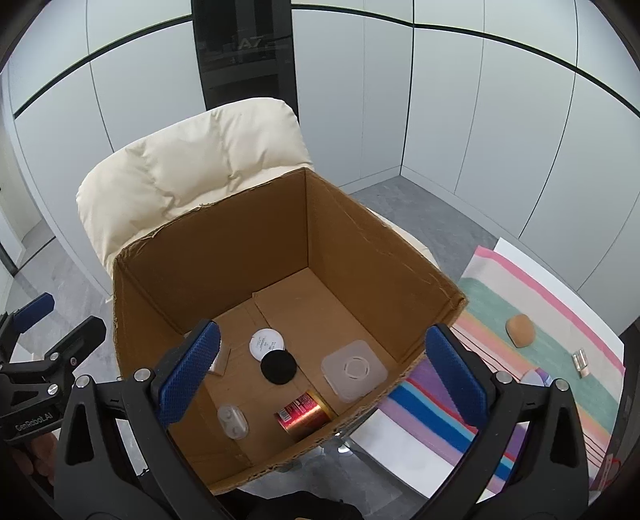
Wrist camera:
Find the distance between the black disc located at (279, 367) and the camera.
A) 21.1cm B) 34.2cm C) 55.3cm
B
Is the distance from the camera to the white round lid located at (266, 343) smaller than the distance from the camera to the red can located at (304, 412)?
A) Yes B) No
B
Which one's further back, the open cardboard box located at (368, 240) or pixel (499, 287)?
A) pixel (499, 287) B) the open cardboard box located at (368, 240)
A
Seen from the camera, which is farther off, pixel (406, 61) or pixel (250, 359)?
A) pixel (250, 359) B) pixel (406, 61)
B
